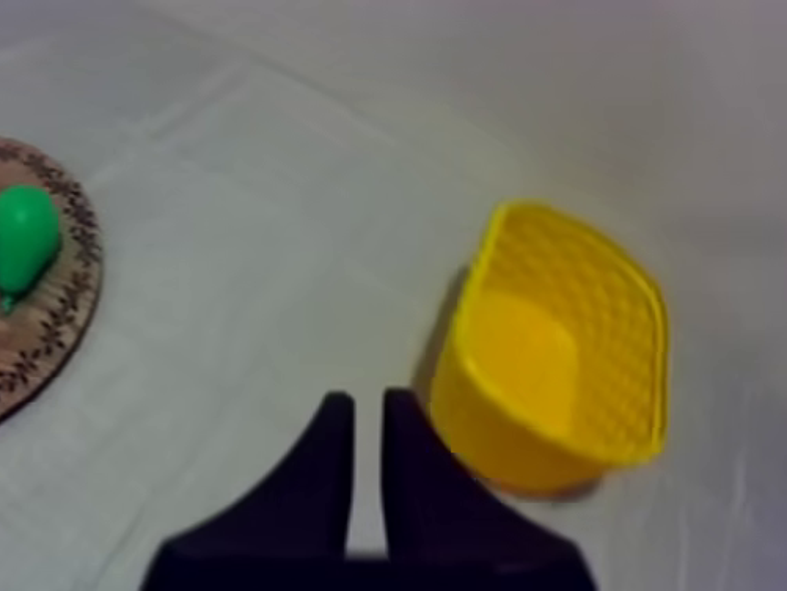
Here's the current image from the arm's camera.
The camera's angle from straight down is 41°.
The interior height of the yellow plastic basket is 4.0 inches.
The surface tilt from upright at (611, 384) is 20°.
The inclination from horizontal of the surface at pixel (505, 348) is 1°.
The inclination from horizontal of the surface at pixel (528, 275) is 79°.
